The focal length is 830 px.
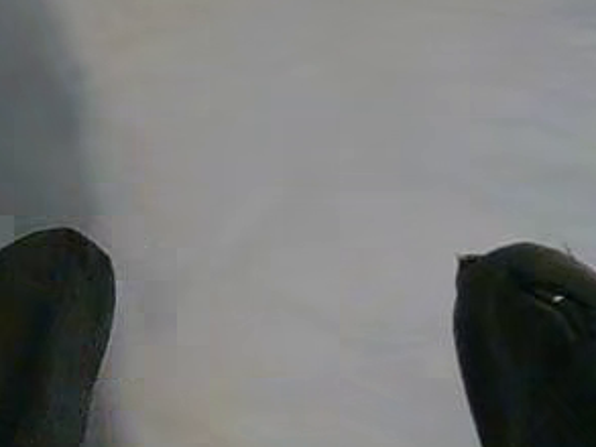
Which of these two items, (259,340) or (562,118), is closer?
(259,340)

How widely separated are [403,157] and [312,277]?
10.7 centimetres

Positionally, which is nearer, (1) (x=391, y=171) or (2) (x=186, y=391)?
(2) (x=186, y=391)

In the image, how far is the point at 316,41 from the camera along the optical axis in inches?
22.40

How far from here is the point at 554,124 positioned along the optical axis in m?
0.475

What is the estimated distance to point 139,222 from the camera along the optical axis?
41.5cm

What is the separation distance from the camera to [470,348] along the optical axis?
0.099m

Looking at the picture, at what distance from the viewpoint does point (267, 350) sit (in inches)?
13.71

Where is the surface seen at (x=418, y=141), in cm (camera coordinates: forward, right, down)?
(46.6, 6.6, -4.6)

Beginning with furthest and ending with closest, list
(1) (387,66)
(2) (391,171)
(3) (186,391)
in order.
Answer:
(1) (387,66)
(2) (391,171)
(3) (186,391)

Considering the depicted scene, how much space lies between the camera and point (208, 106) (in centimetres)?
50.5

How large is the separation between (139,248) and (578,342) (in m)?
0.338

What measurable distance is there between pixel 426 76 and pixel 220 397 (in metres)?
0.275

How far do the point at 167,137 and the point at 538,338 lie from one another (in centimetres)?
41.4

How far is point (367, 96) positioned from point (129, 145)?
14.7 cm

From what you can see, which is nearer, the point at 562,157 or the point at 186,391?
the point at 186,391

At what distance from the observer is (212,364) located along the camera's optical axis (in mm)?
342

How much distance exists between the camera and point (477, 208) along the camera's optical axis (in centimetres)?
41.8

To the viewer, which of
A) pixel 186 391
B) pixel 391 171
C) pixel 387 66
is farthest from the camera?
pixel 387 66

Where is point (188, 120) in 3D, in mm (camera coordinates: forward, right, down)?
(493, -67, -62)

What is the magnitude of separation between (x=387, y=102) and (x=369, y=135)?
36 mm

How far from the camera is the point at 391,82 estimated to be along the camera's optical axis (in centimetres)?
51.8

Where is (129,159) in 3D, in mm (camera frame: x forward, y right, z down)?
(461, -96, -36)
